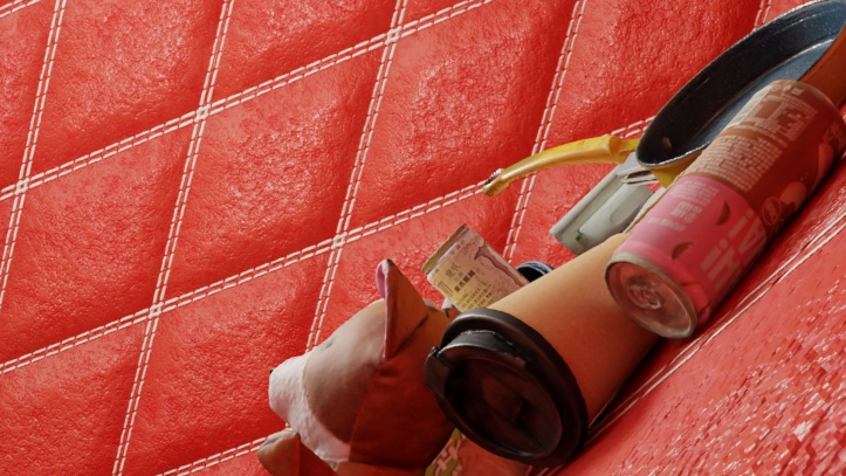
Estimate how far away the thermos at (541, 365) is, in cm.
57.6
